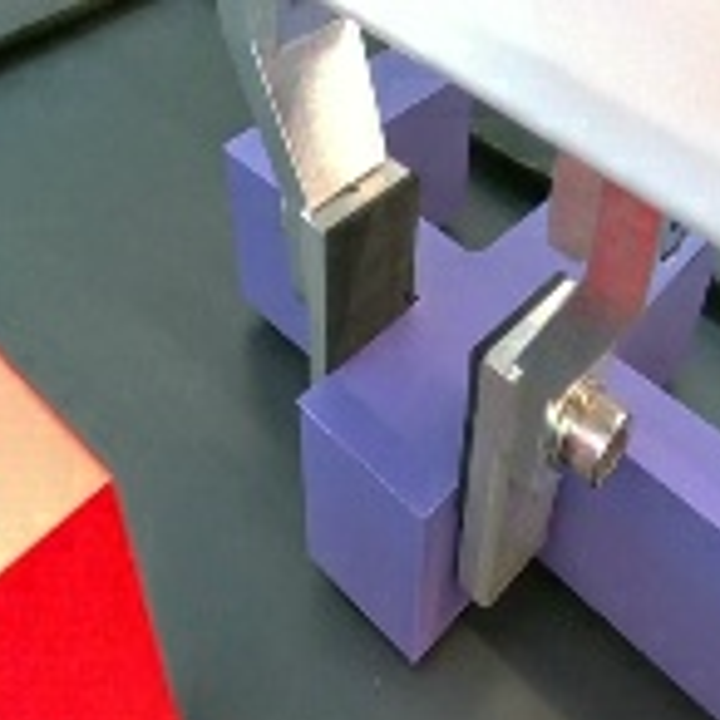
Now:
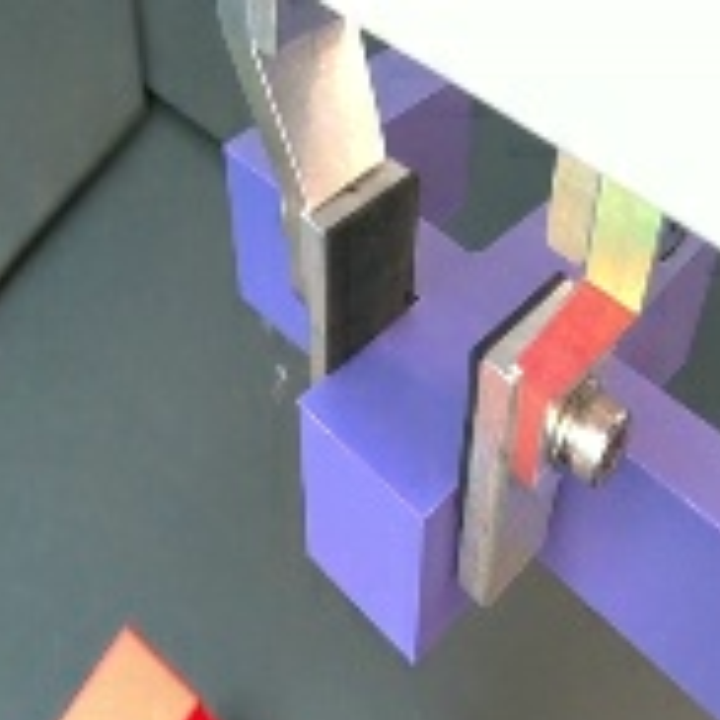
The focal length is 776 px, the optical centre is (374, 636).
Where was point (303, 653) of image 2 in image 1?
[327, 628]
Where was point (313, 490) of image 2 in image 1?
moved
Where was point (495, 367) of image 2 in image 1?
moved
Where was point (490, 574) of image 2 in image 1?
moved
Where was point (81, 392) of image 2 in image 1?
[13, 227]
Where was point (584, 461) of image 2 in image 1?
moved
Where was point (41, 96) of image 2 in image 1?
out of view
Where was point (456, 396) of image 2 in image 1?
moved
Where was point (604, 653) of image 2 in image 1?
out of view
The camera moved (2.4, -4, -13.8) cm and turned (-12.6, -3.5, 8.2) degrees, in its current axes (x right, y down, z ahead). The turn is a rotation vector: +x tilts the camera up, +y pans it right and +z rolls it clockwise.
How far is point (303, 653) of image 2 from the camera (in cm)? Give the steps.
In image 1: (327, 628)
Lens distortion: small
Without the rotation = (327, 628) rotated by (12.6, 3.5, -8.2) degrees = (361, 458)
Shift in y = 458 - 653 = -195 px
Pixels from centre = 458 - 636 = -178 px
Depth = (focal length * move down - pixels from centre * move ahead) / shift = (776 * (-4) - (-178) * (-13.8)) / (-195) = (-3104 - 2456.4) / (-195) = -5560.4 / (-195) = 28.5 cm
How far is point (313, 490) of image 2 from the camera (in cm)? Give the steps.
In image 1: it moved, so can't triangulate
Depth: about 15.2 cm
